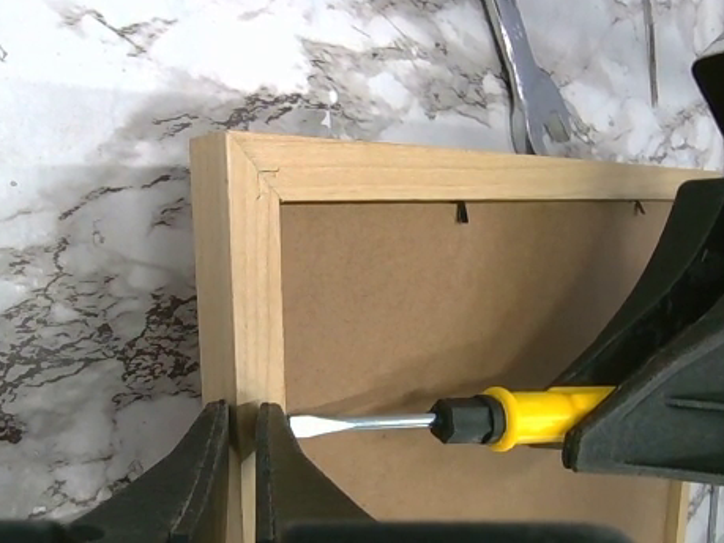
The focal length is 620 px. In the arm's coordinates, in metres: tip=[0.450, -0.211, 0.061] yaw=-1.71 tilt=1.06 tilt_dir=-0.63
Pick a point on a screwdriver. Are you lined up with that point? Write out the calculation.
Screwdriver: pixel (500, 419)
Where the gripper would land if lowered vertically: (241, 416)
Offset right in the image: about 0.078 m
Offset up in the image: about -0.005 m
Image right, in the arm's axes = (cos(yaw), sin(yaw)) = (cos(-1.71), sin(-1.71)) = (-0.139, -0.990)
Image up, in the arm's axes = (-sin(yaw), cos(yaw)) = (0.990, -0.139)
Move = offset right * image right + offset up * image up = 0.078 * (-0.139, -0.990) + (-0.005) * (0.990, -0.139) = (-0.016, -0.077) m
Goal = tip + move = (0.450, -0.211) + (-0.016, -0.077) = (0.434, -0.288) m
Distance to move = sqrt((-0.016)^2 + (-0.077)^2) = 0.079 m
Lined up (within 0.02 m)? 0.079 >= 0.02, so no
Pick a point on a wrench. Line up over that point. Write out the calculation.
Wrench: pixel (540, 114)
Where the gripper would land if lowered vertically: (241, 416)
Offset right in the image: about 0.203 m
Offset up in the image: about 0.129 m
Image right, in the arm's axes = (cos(yaw), sin(yaw)) = (cos(-1.71), sin(-1.71)) = (-0.139, -0.990)
Image up, in the arm's axes = (-sin(yaw), cos(yaw)) = (0.990, -0.139)
Move = offset right * image right + offset up * image up = 0.203 * (-0.139, -0.990) + 0.129 * (0.990, -0.139) = (0.099, -0.219) m
Goal = tip + move = (0.450, -0.211) + (0.099, -0.219) = (0.549, -0.430) m
Distance to move = sqrt(0.099^2 + (-0.219)^2) = 0.240 m
Lined up to begin with (within 0.02 m)? 0.240 >= 0.02, so no
